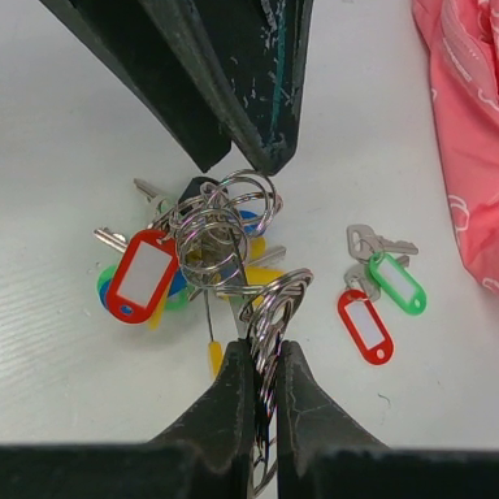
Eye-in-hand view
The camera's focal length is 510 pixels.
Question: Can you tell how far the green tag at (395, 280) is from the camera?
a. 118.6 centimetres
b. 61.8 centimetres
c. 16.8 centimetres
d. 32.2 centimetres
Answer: d.

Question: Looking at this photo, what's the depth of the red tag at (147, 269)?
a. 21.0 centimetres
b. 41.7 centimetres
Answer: a.

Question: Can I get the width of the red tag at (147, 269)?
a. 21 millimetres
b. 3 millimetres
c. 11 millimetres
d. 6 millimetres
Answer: a.

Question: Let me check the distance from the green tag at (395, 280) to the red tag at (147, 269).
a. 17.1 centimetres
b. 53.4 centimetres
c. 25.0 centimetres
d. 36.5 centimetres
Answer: a.

